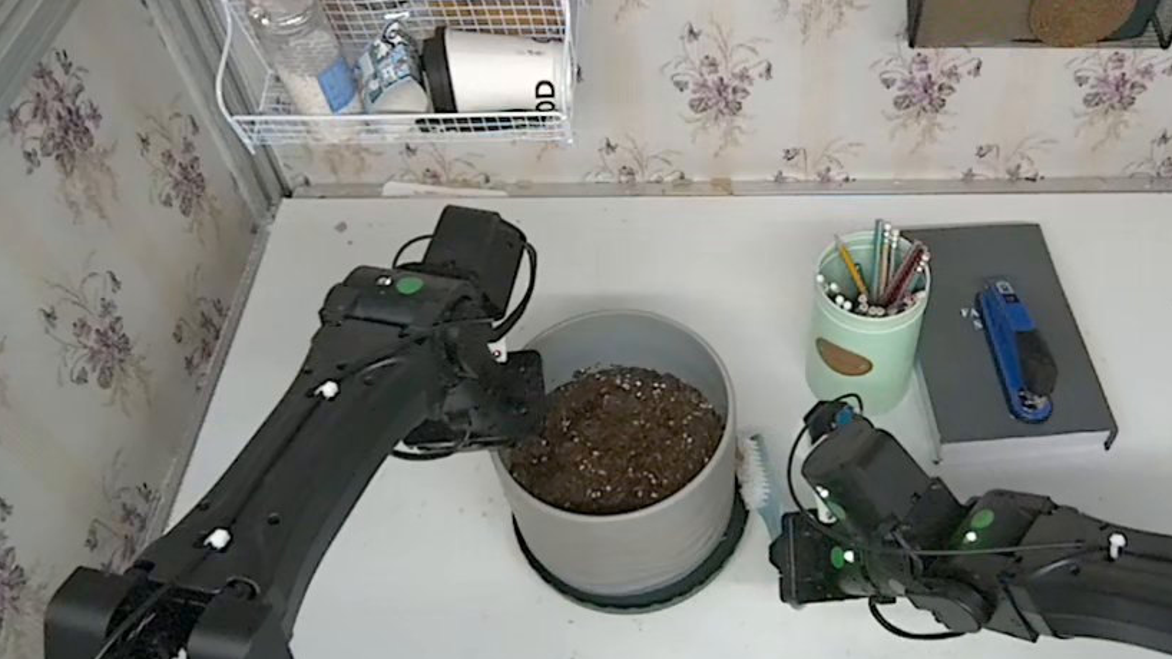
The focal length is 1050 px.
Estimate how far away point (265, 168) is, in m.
1.207
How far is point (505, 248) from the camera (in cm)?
70.6
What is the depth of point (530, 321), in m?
0.737
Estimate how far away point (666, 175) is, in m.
1.260
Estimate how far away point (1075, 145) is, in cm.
124.3
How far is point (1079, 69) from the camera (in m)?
1.169
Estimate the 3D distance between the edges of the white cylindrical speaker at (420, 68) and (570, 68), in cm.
13.1
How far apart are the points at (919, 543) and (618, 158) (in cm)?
70.6
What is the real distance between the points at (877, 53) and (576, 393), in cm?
50.7
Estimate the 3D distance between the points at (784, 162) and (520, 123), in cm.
38.5
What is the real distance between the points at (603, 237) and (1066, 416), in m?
0.578
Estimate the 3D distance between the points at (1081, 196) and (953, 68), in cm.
24.1
